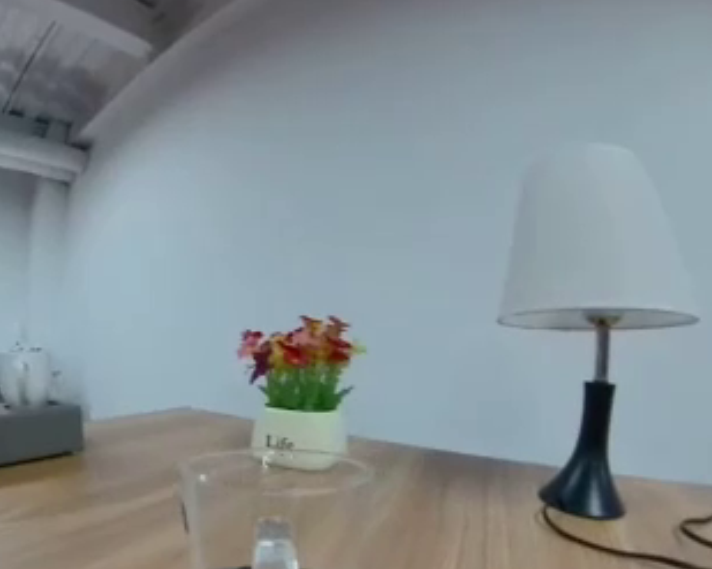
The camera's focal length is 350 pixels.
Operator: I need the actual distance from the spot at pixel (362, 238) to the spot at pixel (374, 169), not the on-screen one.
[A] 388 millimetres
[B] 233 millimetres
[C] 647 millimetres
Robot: B
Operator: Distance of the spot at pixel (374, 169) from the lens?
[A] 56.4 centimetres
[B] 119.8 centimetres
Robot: B
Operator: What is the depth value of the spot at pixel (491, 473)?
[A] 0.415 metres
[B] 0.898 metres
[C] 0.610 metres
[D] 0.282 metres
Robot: A
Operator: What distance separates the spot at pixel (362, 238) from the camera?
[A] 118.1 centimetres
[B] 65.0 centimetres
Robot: A
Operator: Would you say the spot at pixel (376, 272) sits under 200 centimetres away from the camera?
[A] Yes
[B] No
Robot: A
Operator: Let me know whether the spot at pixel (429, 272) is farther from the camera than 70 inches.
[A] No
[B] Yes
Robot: A
